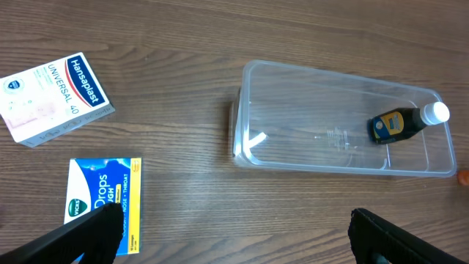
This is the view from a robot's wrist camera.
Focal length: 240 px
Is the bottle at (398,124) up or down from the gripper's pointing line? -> down
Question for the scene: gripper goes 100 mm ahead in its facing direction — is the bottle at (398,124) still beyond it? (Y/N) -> Y
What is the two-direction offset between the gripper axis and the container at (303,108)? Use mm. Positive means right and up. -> [118, -72]
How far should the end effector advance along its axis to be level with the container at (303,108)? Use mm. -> 318
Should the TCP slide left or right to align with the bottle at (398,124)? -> right
